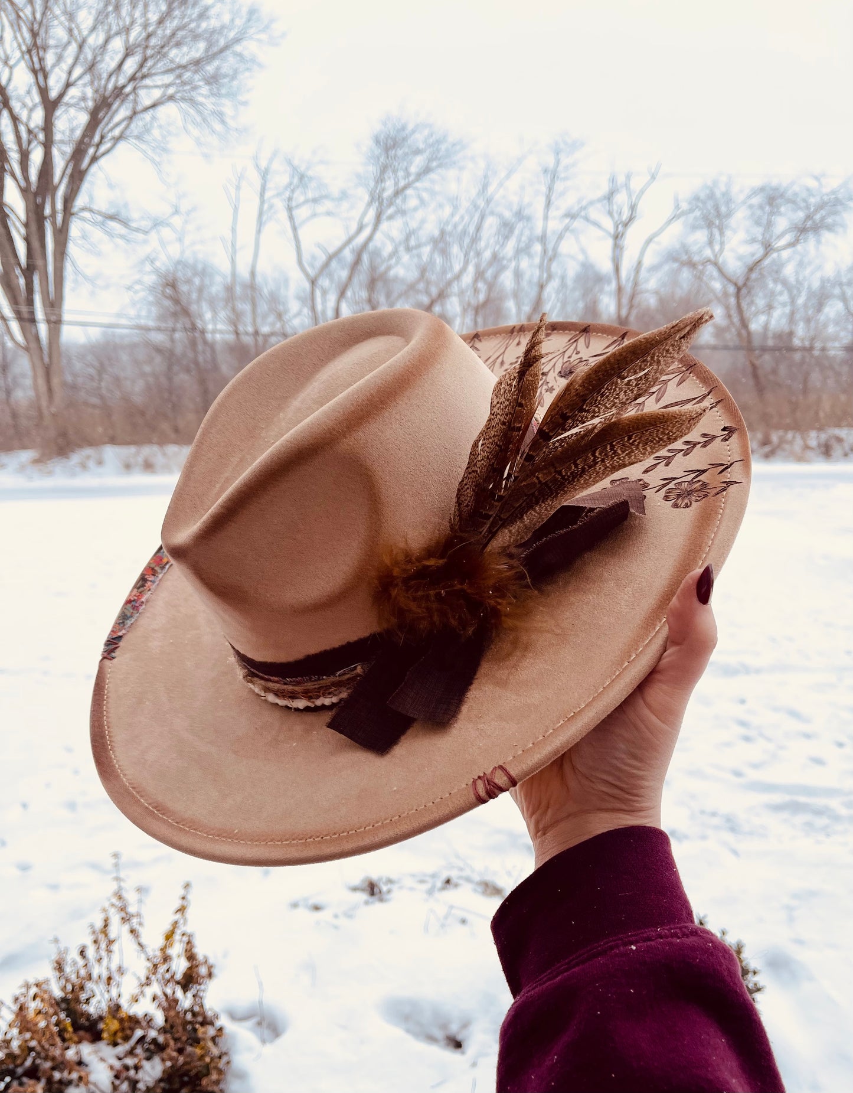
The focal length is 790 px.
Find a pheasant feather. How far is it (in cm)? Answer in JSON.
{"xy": [502, 440], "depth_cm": 35.3}
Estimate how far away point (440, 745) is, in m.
0.36
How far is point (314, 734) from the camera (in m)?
0.41
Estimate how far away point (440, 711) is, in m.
0.36
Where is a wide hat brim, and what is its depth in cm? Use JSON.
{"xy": [511, 700], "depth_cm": 35.9}
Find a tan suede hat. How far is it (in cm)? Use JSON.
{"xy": [408, 577], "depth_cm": 36.2}
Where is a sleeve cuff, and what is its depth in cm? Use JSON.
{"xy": [588, 901], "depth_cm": 35.9}
